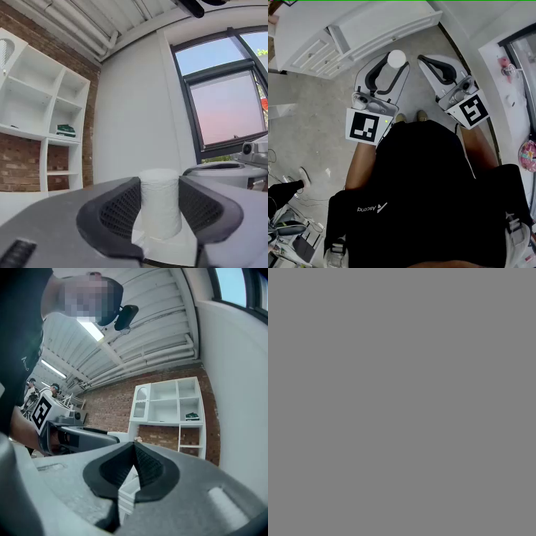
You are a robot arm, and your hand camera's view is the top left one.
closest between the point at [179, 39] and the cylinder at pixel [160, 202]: cylinder at pixel [160, 202]
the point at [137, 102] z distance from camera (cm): 113
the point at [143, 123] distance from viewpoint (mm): 1033
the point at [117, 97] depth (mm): 1348
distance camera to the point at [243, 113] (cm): 76
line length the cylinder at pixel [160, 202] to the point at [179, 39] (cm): 202
